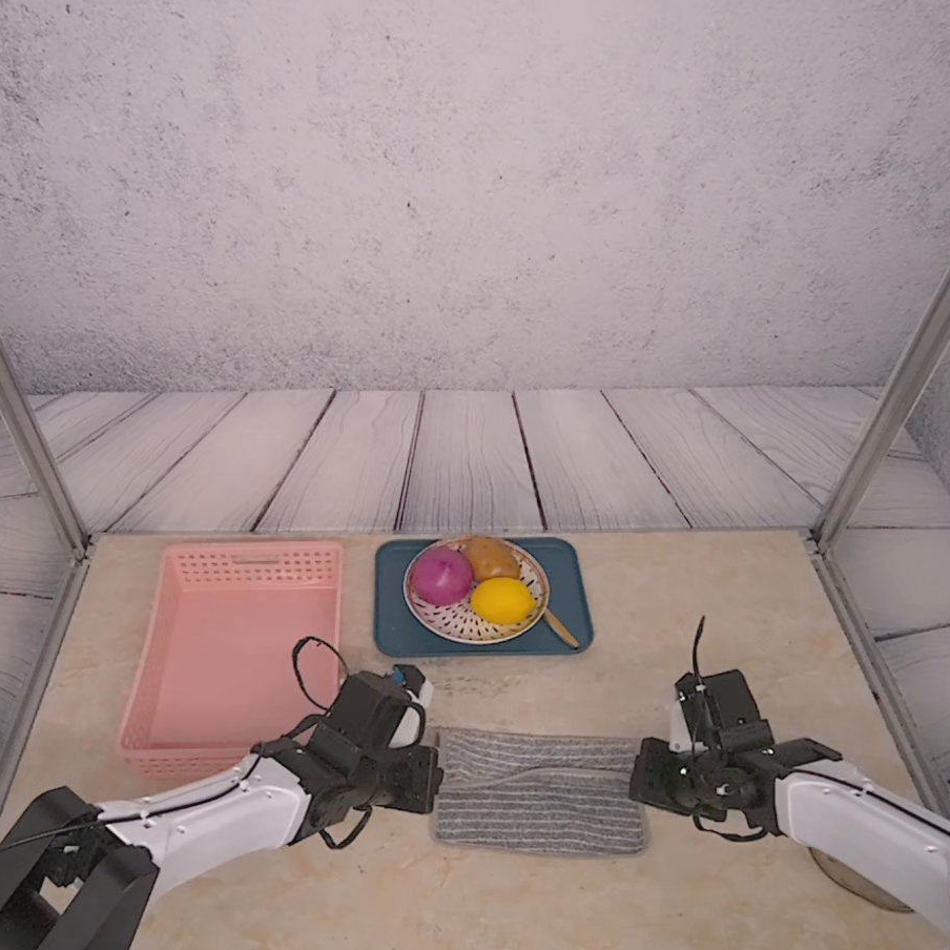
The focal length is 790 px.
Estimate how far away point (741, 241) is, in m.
0.93
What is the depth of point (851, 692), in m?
1.06
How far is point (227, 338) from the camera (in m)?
1.02
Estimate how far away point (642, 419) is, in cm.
111.3
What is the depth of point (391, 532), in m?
1.26
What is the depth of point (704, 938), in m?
0.84
